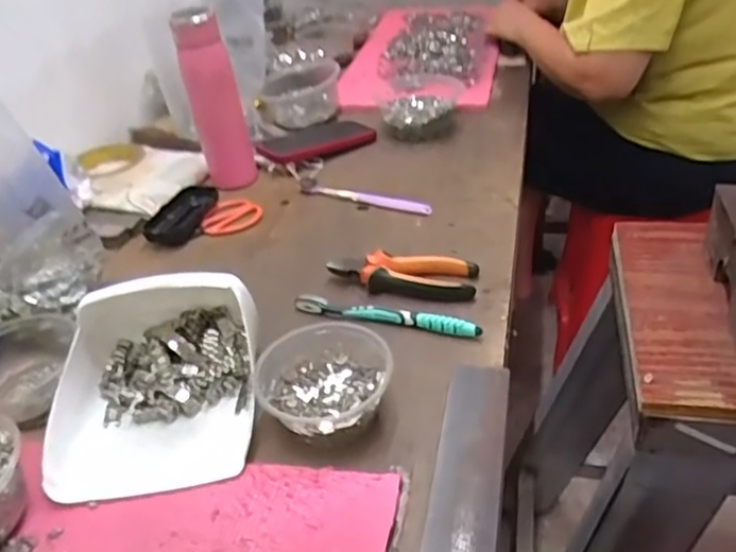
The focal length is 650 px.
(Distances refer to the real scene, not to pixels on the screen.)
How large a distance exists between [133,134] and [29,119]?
144 mm

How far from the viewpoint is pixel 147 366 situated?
22.54 inches

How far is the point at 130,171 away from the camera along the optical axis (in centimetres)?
89.6

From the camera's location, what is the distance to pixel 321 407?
20.47 inches

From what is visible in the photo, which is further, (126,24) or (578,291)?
(578,291)

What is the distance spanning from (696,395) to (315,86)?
0.745 m

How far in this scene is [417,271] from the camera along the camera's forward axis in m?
0.662

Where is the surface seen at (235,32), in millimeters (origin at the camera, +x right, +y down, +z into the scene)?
(-197, -363, 982)

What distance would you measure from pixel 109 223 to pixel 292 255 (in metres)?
0.248

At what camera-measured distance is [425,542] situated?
1.414 feet

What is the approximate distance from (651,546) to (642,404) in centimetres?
20.4

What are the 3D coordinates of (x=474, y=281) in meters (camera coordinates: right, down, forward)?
(0.107, 0.006, 0.649)

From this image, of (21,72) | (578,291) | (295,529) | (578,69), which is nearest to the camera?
(295,529)

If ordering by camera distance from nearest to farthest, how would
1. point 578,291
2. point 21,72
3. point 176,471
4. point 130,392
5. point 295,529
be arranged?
1. point 295,529
2. point 176,471
3. point 130,392
4. point 21,72
5. point 578,291

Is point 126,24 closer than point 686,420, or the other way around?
point 686,420

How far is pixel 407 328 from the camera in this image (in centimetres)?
60.8

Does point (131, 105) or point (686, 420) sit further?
point (131, 105)

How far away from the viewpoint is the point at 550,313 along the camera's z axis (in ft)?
5.395

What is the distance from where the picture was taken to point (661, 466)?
587mm

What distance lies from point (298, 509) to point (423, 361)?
17.6 cm

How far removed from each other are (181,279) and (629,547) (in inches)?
20.56

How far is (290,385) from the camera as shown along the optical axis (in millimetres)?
534

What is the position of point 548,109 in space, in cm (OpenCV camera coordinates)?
(38.1, -35.1, 134.8)
